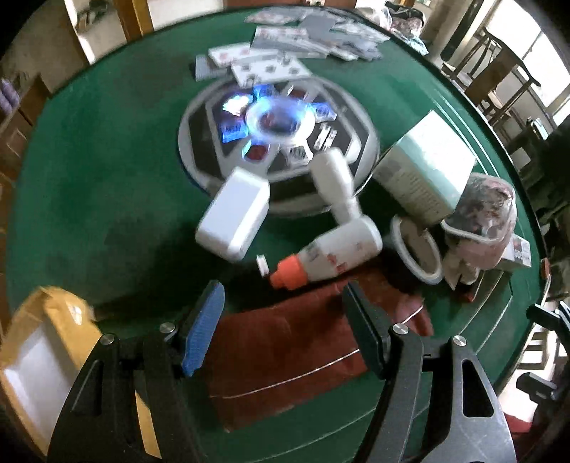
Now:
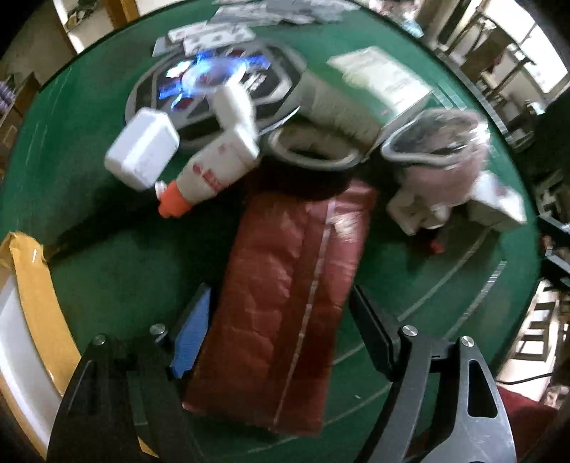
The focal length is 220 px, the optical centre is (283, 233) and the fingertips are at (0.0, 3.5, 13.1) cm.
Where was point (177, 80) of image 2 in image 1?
[240, 120]
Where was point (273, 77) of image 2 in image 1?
[343, 132]
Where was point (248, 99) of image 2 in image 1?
[347, 171]
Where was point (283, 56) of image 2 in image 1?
[346, 106]
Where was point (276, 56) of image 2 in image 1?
[338, 104]
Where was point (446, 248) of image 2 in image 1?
[476, 295]
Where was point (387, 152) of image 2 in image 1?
[446, 225]
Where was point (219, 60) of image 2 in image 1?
[281, 100]
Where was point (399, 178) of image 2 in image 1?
[449, 242]
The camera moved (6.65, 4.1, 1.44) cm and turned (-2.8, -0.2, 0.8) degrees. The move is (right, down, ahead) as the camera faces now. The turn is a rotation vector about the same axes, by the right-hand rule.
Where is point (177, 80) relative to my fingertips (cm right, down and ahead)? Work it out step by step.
Same point in image 1: (240, 120)
Lens distortion: too large to triangulate
Depth ≈ 16.6 cm
Right of the camera ≈ -10.8 cm
Down from the camera ≈ -15.6 cm
From the fingertips = (right, down, depth) − fingertips = (-10.8, -15.6, 16.6) − (0.0, 3.5, 13.1) = (-10.8, -19.1, 3.5) cm
Between the fingers? no
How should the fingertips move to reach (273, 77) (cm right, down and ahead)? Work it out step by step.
Same point in image 1: (343, 132)
Lens distortion: too large to triangulate
Depth ≈ 17.2 cm
Right of the camera ≈ -0.9 cm
Down from the camera ≈ -14.9 cm
From the fingertips = (right, down, depth) − fingertips = (-0.9, -14.9, 17.2) − (0.0, 3.5, 13.1) = (-0.9, -18.4, 4.1) cm
Between the fingers? no
